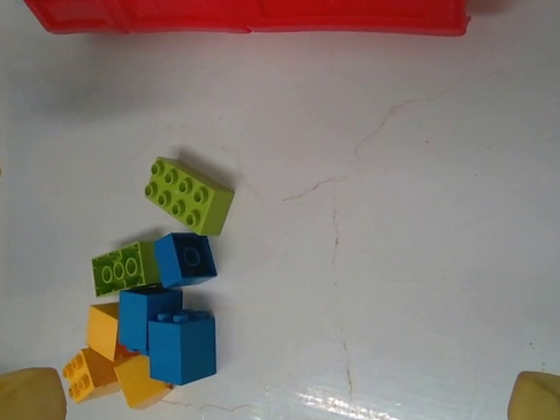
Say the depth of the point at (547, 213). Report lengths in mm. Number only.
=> 191
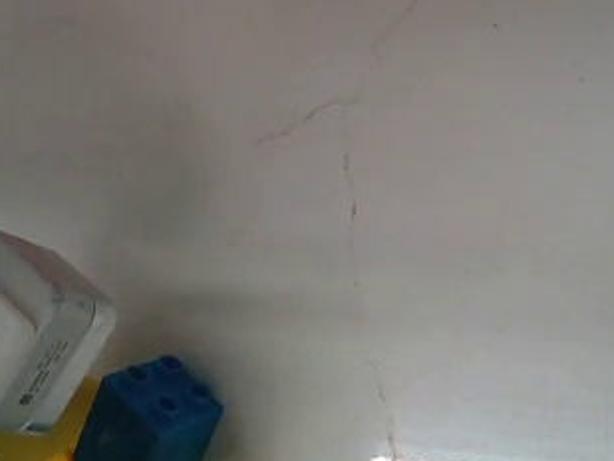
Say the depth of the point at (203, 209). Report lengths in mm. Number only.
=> 282
